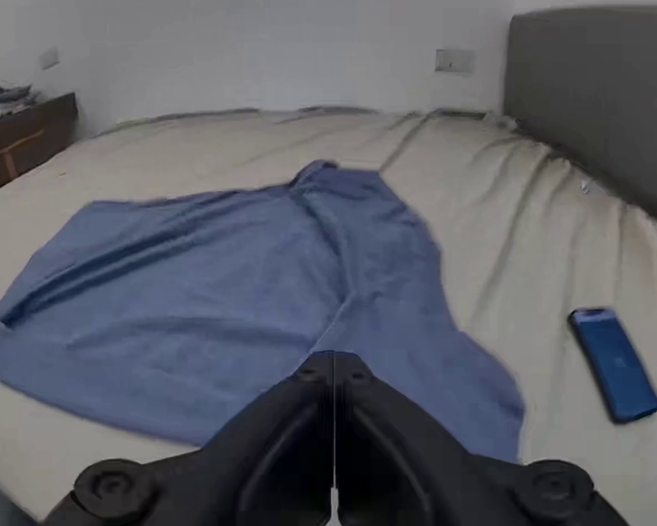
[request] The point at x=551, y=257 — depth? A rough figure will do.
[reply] 39 cm
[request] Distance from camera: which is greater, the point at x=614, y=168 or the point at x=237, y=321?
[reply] The point at x=614, y=168
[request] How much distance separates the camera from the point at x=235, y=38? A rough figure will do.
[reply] 113 cm
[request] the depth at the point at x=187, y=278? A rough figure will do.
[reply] 39 cm
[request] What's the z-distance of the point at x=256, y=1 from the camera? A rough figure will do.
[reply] 103 cm
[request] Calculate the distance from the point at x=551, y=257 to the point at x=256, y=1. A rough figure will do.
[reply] 142 cm
